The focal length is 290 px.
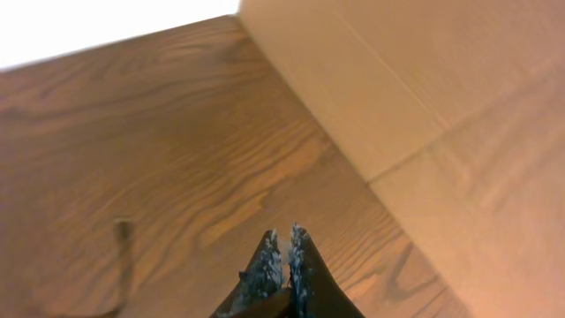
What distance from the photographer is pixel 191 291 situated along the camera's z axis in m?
0.341

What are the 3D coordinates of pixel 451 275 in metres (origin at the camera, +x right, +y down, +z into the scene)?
(0.265, 0.181, 0.438)

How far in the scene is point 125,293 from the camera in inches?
12.64

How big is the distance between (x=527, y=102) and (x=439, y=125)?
9.0 cm

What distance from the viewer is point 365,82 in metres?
0.411

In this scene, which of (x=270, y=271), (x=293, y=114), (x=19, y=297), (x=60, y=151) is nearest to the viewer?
(x=270, y=271)

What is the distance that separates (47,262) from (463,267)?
537 millimetres

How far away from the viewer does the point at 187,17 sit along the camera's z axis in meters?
0.514

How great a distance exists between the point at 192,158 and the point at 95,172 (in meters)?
0.122

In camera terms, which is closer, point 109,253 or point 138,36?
point 109,253

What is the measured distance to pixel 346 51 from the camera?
0.414 m

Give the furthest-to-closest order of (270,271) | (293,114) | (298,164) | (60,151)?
(293,114) → (298,164) → (60,151) → (270,271)

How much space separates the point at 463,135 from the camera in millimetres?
340

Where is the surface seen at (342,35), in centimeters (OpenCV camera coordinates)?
(9.0, -17.4, 40.8)

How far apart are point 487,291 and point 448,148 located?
0.223 meters

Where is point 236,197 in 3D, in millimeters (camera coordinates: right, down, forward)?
(-62, 57, 409)

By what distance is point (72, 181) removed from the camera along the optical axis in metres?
0.354

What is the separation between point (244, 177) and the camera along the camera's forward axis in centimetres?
42.7

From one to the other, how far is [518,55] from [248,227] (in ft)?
1.168

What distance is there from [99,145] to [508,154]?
1.641ft

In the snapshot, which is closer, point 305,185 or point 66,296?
point 66,296

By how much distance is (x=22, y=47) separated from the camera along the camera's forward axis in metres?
0.375

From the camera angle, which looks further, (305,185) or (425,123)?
(305,185)
